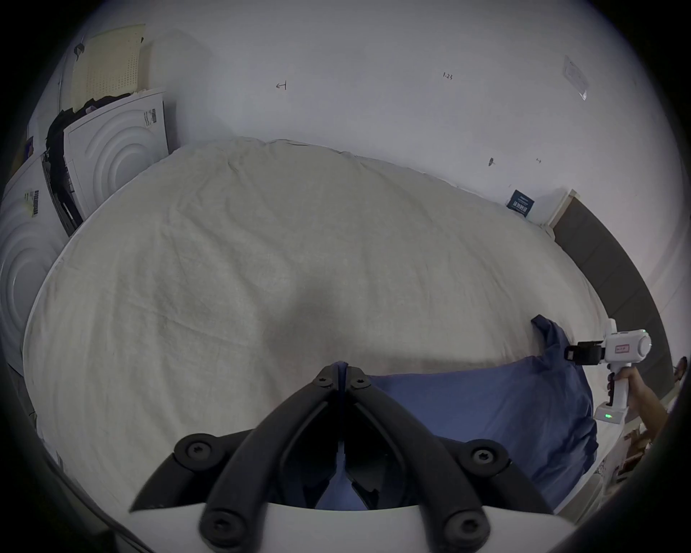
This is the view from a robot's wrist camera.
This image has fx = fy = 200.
[request] Give me the range from the camera to the spot at pixel (189,345). Answer in centimetres.
[reply] 18.0
[request] Would the spot at pixel (269,320) be farther from the viewpoint than the spot at pixel (418,310)?
[reply] no
[request] Depth to the spot at pixel (380,328), please. Answer in centimetres.
[reply] 24.5
[request] the depth at the spot at pixel (508,401) in centimetres?
[reply] 19.6
[request] From the viewpoint of this shot, is the spot at pixel (453,425) under 10 cm away?
[reply] no
